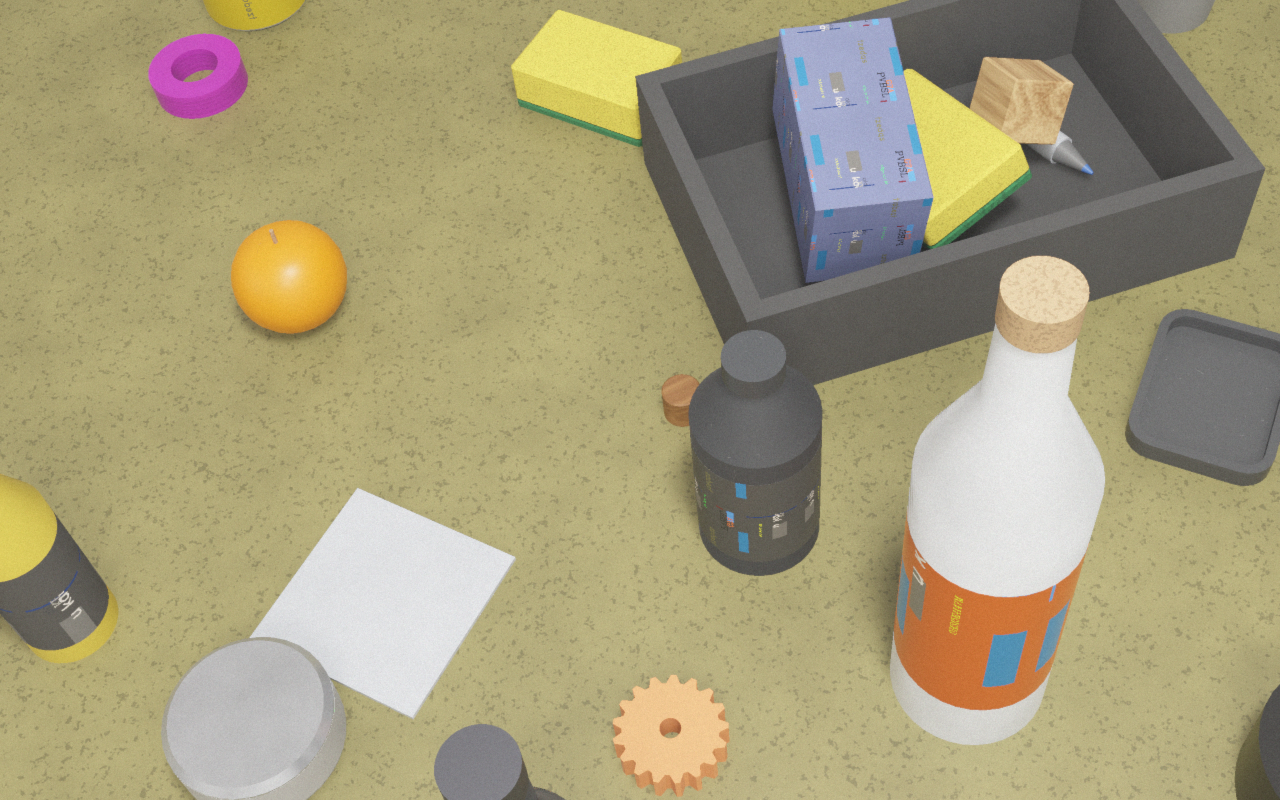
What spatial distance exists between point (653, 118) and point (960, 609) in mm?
387

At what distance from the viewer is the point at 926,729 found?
77.4cm

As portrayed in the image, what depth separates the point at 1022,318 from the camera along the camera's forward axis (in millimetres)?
541

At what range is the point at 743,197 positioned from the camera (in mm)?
983

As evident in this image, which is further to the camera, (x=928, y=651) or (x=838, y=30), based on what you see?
(x=838, y=30)

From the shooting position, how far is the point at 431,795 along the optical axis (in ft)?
2.547

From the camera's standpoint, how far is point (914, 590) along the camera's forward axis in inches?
27.15

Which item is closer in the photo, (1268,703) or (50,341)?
(1268,703)

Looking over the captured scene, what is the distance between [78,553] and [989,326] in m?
0.509

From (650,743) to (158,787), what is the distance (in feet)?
0.811

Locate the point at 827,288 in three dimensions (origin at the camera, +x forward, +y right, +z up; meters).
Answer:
(0.844, 0.100, 0.059)

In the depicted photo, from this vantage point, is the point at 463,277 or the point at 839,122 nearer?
the point at 839,122

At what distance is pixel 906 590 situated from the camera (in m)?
0.703

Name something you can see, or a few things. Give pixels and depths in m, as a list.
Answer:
- sponge (589, 74): 1.010 m
- bottle (998, 521): 0.612 m

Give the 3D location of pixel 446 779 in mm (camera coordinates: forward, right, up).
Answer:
(535, -65, -128)

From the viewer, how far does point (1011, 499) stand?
1.988ft

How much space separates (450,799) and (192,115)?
668 millimetres

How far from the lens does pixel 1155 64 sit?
3.049 feet
